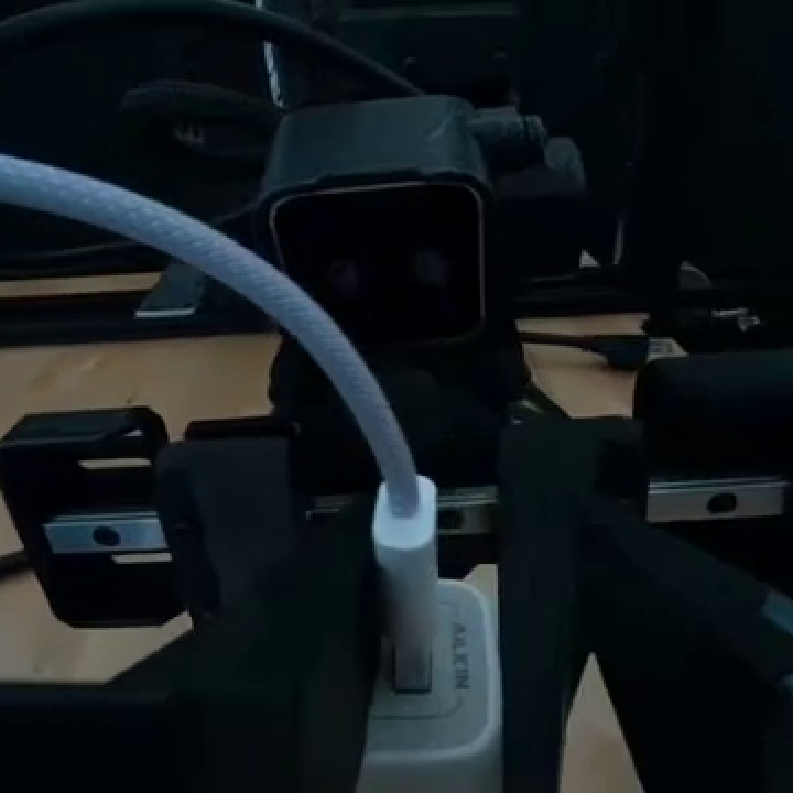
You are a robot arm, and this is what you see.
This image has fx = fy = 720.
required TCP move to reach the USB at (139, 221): Left 1.4 in, up 1.9 in and back 1.1 in
